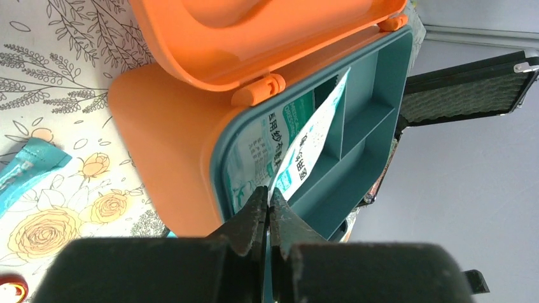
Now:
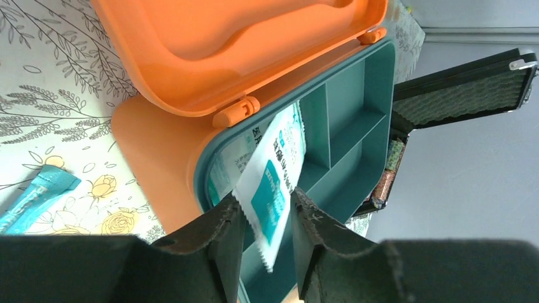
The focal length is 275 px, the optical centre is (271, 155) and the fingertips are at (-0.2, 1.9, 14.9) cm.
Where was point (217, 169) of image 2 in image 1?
[231, 152]
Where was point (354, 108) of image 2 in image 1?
[363, 99]
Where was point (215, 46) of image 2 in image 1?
[236, 15]
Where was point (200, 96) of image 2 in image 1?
[221, 69]
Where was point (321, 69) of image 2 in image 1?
[343, 52]
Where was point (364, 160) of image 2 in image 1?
[367, 154]
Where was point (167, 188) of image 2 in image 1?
[171, 171]
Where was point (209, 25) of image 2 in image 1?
out of view
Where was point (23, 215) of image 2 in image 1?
[5, 191]
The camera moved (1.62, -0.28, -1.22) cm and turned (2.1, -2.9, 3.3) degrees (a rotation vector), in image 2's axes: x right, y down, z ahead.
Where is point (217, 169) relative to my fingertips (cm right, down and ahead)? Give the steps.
Same point in image 1: (231, 152)
Lens distortion: small
With the camera's turn undone = (231, 152) rotated by (-2.1, 2.9, -3.3) degrees = (245, 164)
Parallax in x = 245 − 217 = 28 px
Pixels from centre = 245 − 271 = -26 px
Depth = (focal length × move right − pixels from centre × move ahead) ÷ parallax = (275 × 1.62 − (-26) × (-1.22)) ÷ 28 = (445.5 − 31.72) ÷ 28 = 413.78 ÷ 28 = 14.8 cm
Right of the camera = (x − centre x) × depth ÷ focal length = (217 − 271) × 14.8 ÷ 275 = -2.9 cm
Down from the camera = (y − centre y) × depth ÷ focal length = (169 − 155) × 14.8 ÷ 275 = 0.8 cm
Offset = (right, down, depth) − fingertips = (-2.9, 0.8, 14.8) − (-0.2, 1.9, 14.9) = (-2.7, -1.1, -0.1) cm
Between the fingers? maybe
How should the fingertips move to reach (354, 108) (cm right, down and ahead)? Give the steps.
Same point in image 1: (363, 99)
Lens distortion: small
With the camera's turn undone = (363, 99) rotated by (-2.1, 2.9, -3.3) degrees = (375, 103)
Parallax in x = 375 − 354 = 21 px
Pixels from centre = 375 − 271 = 104 px
Depth = (focal length × move right − pixels from centre × move ahead) ÷ parallax = (275 × 1.62 − 104 × (-1.22)) ÷ 21 = (445.5 − (-126.88)) ÷ 21 = 572.38 ÷ 21 = 27.3 cm
Right of the camera = (x − centre x) × depth ÷ focal length = (354 − 271) × 27.3 ÷ 275 = 8.2 cm
Down from the camera = (y − centre y) × depth ÷ focal length = (108 − 155) × 27.3 ÷ 275 = -4.7 cm
Offset = (right, down, depth) − fingertips = (8.2, -4.7, 27.3) − (-0.2, 1.9, 14.9) = (8.4, -6.6, 12.4) cm
Between the fingers? no
